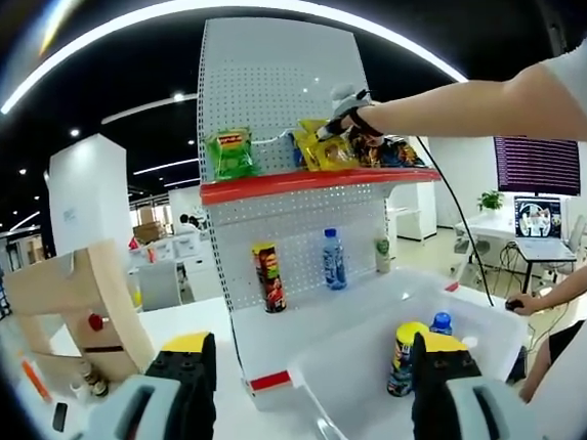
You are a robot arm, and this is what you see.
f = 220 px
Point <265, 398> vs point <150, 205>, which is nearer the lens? Point <265, 398>
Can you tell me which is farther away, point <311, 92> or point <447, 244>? Point <447, 244>
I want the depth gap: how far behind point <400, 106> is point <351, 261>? 51.2 cm
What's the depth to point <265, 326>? 54.1 cm
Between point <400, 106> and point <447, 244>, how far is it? 424.0 cm
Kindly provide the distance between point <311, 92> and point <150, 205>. 598.4 cm
